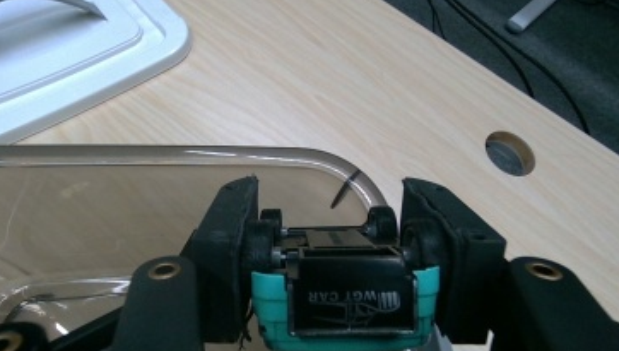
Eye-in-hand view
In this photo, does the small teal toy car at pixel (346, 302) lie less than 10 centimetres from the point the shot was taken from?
Yes

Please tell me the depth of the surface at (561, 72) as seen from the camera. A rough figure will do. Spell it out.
One hundred forty-six centimetres

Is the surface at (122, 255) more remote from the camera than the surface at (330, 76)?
No

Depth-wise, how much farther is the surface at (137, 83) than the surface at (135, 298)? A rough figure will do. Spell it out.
Twenty-six centimetres

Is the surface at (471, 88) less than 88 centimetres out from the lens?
Yes

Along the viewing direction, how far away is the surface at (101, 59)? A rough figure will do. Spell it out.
Thirty-two centimetres

